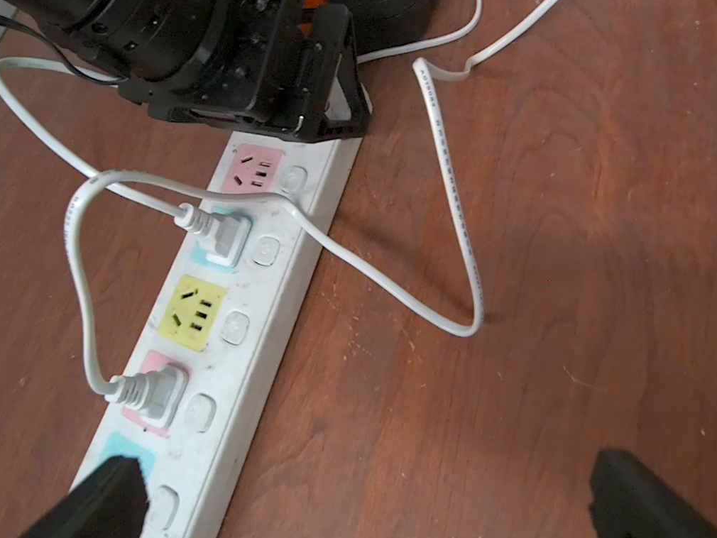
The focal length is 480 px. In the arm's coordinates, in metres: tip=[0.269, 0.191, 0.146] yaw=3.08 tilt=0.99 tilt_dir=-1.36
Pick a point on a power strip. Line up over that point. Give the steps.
Power strip: pixel (220, 457)
Spot straight below the gripper: (492, 482)
Gap right in the picture ≈ -0.124 m
Gap up in the picture ≈ 0.008 m
Picture right, in the arm's axes = (cos(yaw), sin(yaw)) = (cos(3.08), sin(3.08)) = (-0.998, 0.062)
Picture up, in the arm's axes = (-sin(yaw), cos(yaw)) = (-0.062, -0.998)
Move = gap right * picture right + gap up * picture up = -0.124 * (-0.998, 0.062) + 0.008 * (-0.062, -0.998) = (0.123, -0.016) m
Goal = tip + move = (0.269, 0.191) + (0.123, -0.016) = (0.392, 0.175) m
Length of the move = sqrt(0.123^2 + (-0.016)^2) = 0.124 m
Lined up already (within 0.02 m)? 0.124 >= 0.02, so no
